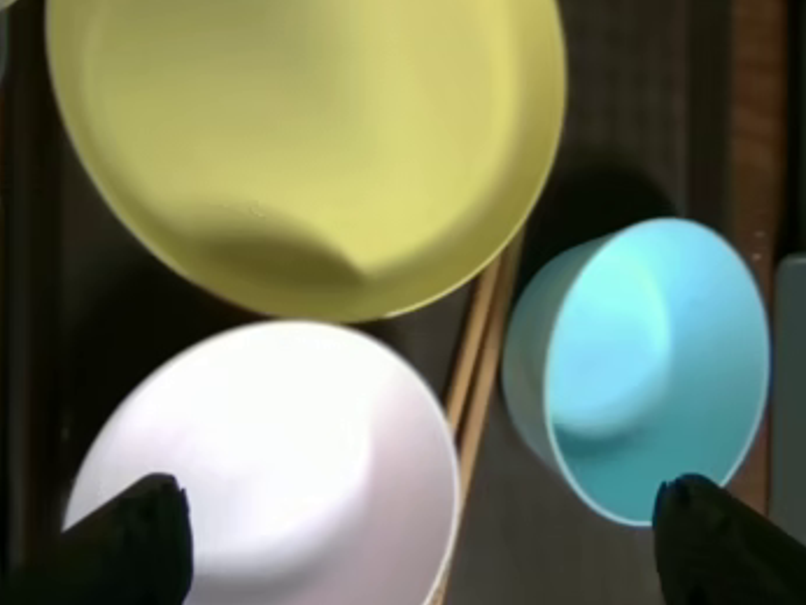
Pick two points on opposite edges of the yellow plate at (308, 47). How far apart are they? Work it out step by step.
Actual size ≈ 18.3 cm
Edges: (54, 74), (562, 74)
Size in pixels = 562 - 54 = 508 px
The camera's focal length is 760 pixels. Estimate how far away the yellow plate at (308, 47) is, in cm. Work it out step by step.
Distance = focal length · actual size / size in pixels = 760 · 18.3 / 508 = 27.4 cm
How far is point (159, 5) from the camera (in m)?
0.246
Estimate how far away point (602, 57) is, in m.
0.339
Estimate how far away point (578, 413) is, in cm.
33.4
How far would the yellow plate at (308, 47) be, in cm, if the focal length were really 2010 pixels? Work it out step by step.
Distance = focal length · actual size / size in pixels = 2010 · 18.3 / 508 = 72.4 cm
